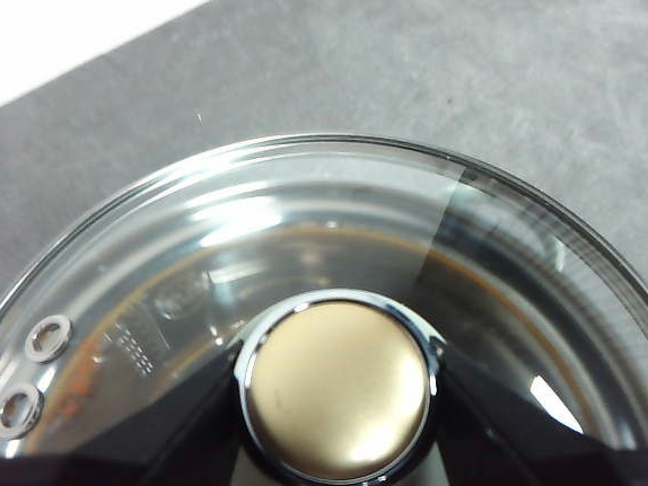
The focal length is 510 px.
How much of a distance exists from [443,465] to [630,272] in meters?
0.10

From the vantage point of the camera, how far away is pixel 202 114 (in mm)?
461

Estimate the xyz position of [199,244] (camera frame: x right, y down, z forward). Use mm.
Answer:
(-48, 0, 197)

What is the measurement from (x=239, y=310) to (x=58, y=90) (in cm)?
39.4

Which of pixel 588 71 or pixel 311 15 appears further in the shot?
pixel 311 15

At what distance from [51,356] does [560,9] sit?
0.60m

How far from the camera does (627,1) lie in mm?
571

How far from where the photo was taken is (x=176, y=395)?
99 mm

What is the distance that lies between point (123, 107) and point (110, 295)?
12.93 inches

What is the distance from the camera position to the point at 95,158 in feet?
1.41

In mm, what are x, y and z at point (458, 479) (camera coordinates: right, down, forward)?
(27, 47, 101)

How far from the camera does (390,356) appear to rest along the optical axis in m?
0.11

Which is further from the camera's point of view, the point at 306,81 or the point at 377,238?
the point at 306,81

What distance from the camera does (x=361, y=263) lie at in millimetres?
196

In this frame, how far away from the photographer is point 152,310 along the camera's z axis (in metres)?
0.19

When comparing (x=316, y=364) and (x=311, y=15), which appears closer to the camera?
(x=316, y=364)

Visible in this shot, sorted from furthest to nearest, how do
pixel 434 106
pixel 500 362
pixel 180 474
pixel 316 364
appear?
1. pixel 434 106
2. pixel 500 362
3. pixel 316 364
4. pixel 180 474

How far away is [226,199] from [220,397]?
0.374 feet

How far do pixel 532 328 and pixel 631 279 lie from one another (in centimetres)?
3.6

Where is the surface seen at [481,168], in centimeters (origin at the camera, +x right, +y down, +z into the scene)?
(6.1, -2.9, 19.9)

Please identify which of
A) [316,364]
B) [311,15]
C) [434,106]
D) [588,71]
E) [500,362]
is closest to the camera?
[316,364]

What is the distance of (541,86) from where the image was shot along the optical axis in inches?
19.21

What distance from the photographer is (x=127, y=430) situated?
8.6 cm
